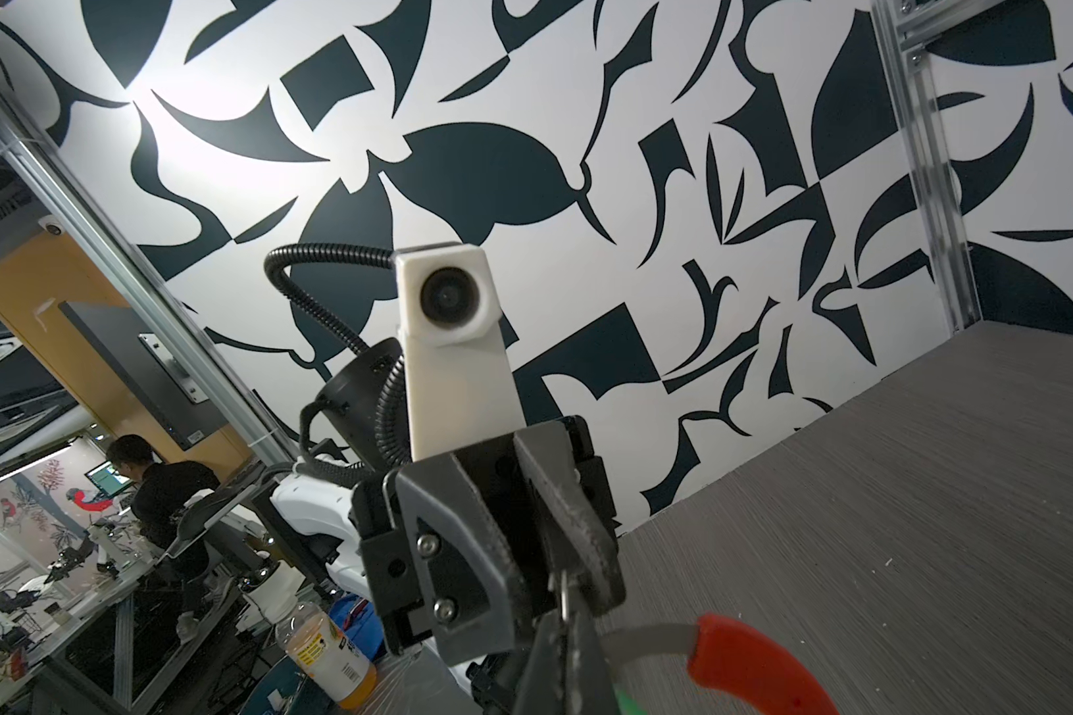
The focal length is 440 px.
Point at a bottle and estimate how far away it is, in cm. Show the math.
Pixel: (312, 639)
Edges: (288, 614), (366, 697)
Size in pixels = sqrt((366 - 288)^2 + (697 - 614)^2) = 114 px
Physical size ≈ 17.3 cm
Distance from the camera = focal length * physical size / size in pixels = 440 * 17.3 / 114 = 66.8 cm
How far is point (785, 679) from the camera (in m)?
0.117
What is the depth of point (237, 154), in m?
0.566
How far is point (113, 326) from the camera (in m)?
0.579
